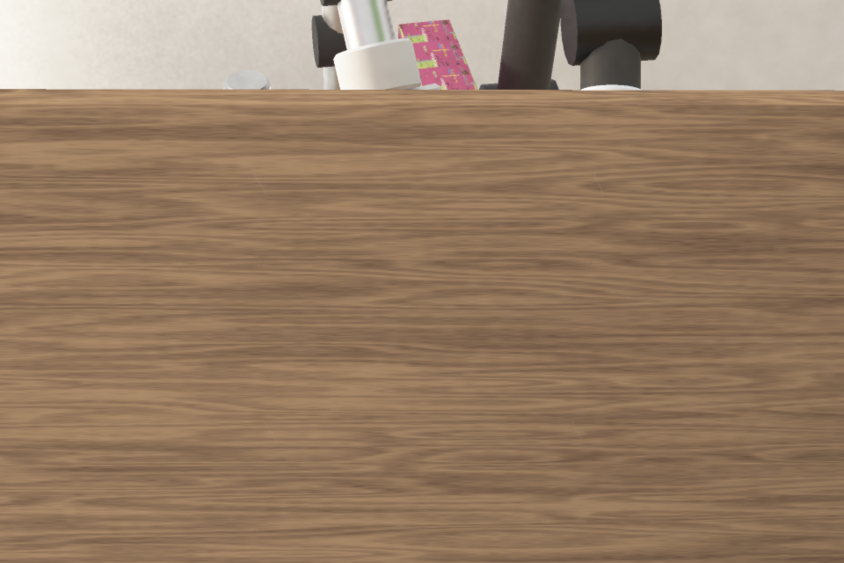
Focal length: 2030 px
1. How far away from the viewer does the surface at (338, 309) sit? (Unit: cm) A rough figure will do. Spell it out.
One hundred sixty-four centimetres
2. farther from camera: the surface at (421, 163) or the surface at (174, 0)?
The surface at (174, 0)
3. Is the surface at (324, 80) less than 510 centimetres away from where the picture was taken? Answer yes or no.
Yes
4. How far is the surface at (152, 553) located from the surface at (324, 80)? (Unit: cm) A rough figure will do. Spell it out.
Sixty-nine centimetres
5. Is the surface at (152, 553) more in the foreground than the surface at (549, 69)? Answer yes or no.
Yes
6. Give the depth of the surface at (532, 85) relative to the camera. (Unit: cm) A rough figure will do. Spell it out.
Two hundred twenty-three centimetres
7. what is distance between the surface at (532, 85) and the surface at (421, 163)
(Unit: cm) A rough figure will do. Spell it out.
Seventy centimetres
